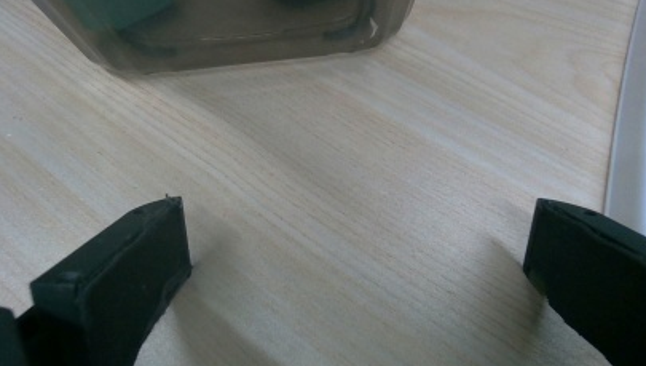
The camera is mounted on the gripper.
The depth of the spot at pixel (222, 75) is 13 centimeters.
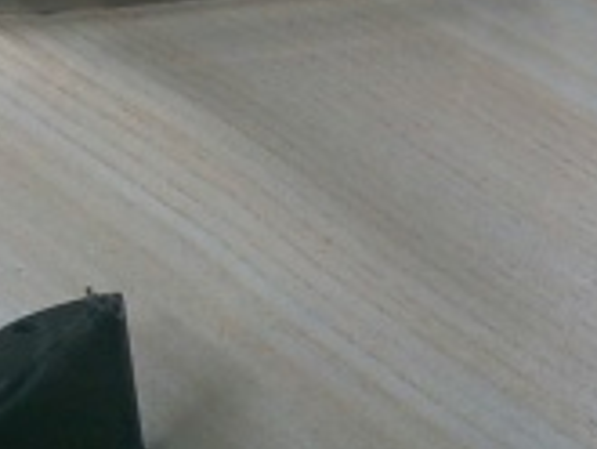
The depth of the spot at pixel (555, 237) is 11 centimeters.
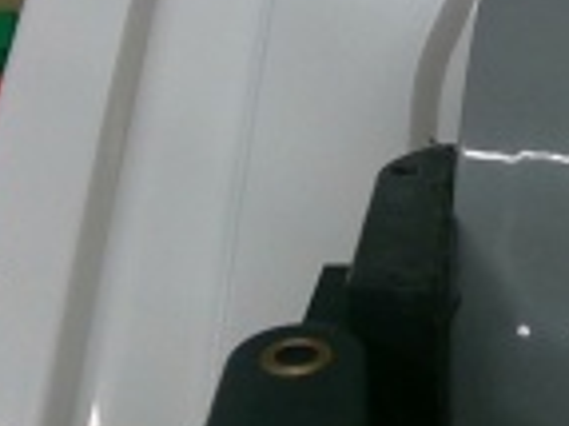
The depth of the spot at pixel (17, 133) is 12 centimeters.
